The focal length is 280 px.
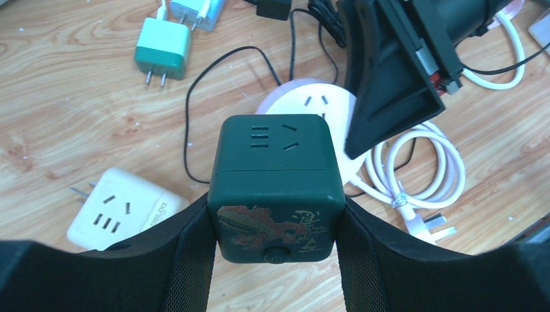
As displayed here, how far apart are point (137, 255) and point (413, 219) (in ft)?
0.846

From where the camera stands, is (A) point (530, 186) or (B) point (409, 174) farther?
(A) point (530, 186)

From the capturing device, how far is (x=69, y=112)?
24.7cm

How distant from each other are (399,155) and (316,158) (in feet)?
0.698

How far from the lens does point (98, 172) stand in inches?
9.55

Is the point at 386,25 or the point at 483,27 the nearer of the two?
the point at 386,25

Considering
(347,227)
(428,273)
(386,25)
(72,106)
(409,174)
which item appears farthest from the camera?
(409,174)

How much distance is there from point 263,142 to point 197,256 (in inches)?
2.17

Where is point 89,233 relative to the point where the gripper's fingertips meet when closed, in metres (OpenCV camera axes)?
(-0.124, 0.030, 0.033)

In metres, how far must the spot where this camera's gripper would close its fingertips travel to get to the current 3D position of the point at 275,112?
0.094

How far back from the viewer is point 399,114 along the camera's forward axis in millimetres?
218

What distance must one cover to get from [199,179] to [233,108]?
76 mm

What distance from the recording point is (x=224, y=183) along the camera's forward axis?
0.109 meters

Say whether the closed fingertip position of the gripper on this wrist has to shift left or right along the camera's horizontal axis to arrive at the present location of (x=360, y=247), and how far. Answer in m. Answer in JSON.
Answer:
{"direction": "right", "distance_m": 0.027}

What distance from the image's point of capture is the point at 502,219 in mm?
308

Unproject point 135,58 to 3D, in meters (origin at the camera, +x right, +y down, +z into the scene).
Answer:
(-0.125, -0.087, 0.241)

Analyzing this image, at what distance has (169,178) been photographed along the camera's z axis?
0.252 meters

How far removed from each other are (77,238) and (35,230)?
0.264 feet

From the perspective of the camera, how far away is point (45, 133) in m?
0.240

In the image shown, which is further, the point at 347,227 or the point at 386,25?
the point at 386,25

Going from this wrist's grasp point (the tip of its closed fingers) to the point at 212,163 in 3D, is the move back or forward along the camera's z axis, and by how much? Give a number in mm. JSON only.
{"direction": "forward", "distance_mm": 113}

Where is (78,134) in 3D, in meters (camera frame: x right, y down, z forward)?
(-0.178, -0.021, 0.245)

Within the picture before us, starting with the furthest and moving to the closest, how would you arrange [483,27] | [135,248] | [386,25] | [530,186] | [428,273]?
[530,186], [483,27], [386,25], [135,248], [428,273]

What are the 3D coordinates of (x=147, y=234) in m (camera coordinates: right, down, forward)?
(-0.041, 0.024, 0.086)

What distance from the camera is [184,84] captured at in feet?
0.890

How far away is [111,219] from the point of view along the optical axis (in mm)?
187
